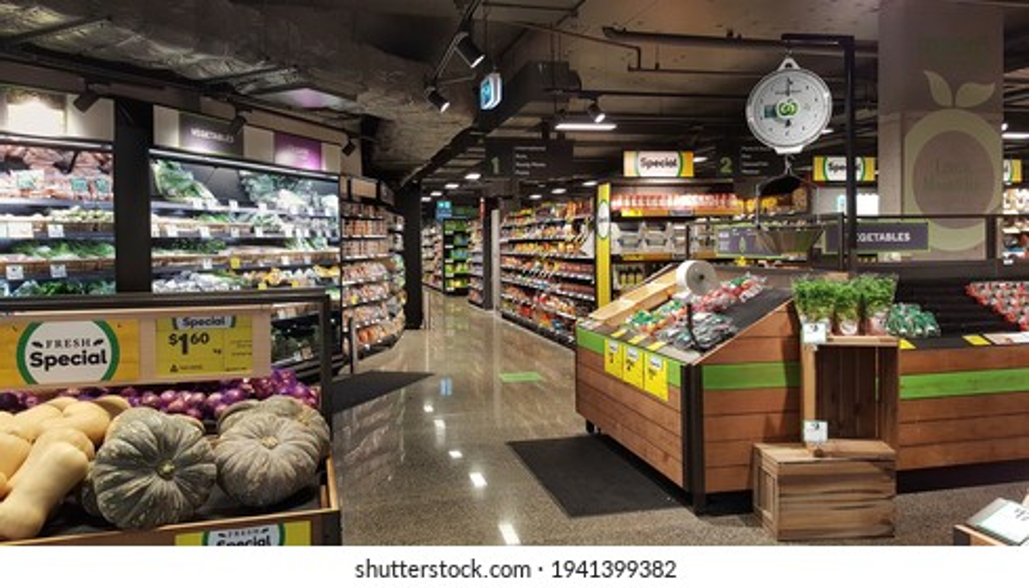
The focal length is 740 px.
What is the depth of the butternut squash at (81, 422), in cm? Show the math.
Endpoints: (43, 423), (103, 439)
True size ~ 15.9 cm
Apparent size = sqrt((103 - 43)**2 + (439 - 423)**2) = 62 px
Depth = focal length * true size / apparent size = 740 * 15.9 / 62 = 189.8 cm
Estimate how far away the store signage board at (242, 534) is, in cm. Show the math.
Endpoints: (174, 535), (312, 532)
True size ~ 30.4 cm
Apparent size = sqrt((312 - 174)**2 + (535 - 532)**2) = 138 px
Depth = focal length * true size / apparent size = 740 * 30.4 / 138 = 163.0 cm
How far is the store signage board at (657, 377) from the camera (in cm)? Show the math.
Endpoints: (656, 354), (656, 397)
True size ~ 27.7 cm
Apparent size = 397 - 354 = 43 px
Depth = focal length * true size / apparent size = 740 * 27.7 / 43 = 476.7 cm
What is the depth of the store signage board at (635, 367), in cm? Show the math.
Endpoints: (634, 346), (633, 385)
True size ~ 27.2 cm
Apparent size = sqrt((634 - 633)**2 + (385 - 346)**2) = 39 px
Depth = focal length * true size / apparent size = 740 * 27.2 / 39 = 516.1 cm
